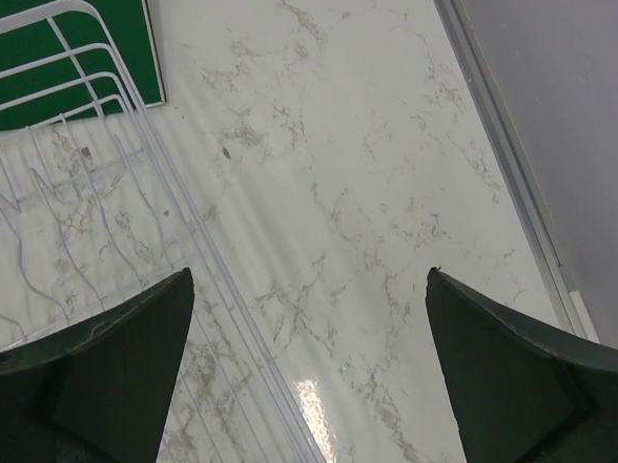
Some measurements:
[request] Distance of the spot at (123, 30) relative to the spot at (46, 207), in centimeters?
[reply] 18.5 centimeters.
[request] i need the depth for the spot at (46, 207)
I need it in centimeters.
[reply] 36.6 centimeters.
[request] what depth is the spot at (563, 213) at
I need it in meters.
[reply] 0.453 meters.
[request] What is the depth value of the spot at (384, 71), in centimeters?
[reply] 44.8 centimeters.
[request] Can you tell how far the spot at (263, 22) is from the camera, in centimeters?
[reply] 44.5 centimeters.
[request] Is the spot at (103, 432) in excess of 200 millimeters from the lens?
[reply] No.
